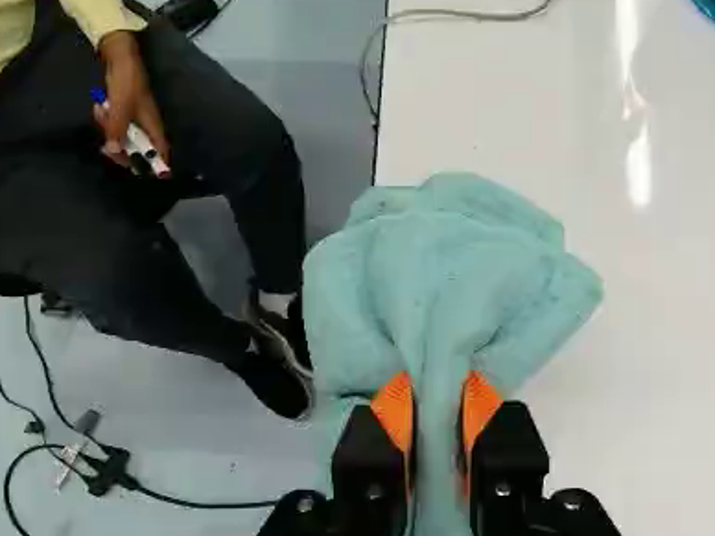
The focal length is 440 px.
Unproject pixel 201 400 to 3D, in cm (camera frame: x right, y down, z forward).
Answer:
(-38.0, 33.4, 114.3)

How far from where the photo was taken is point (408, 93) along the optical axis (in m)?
0.42

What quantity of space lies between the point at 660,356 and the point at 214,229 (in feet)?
3.95

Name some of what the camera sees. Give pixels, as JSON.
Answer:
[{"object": "soft blue-green towel", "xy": [445, 271]}]

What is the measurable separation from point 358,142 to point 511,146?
100.7 centimetres

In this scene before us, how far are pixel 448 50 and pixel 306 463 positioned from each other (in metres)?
0.93

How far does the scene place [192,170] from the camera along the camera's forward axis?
0.76 meters

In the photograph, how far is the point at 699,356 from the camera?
29.0cm

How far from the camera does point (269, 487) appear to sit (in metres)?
1.03

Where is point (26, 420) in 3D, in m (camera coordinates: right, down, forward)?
(-0.819, 0.390, 1.208)

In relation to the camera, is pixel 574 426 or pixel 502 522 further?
pixel 574 426

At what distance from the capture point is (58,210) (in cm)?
66.1

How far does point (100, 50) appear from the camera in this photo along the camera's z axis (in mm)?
682

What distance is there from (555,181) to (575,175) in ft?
0.06

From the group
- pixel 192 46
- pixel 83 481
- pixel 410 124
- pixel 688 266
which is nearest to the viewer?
pixel 688 266

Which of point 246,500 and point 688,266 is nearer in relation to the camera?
point 688,266

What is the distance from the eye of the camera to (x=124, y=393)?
1.19m

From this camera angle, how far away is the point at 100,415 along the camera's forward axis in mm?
1183
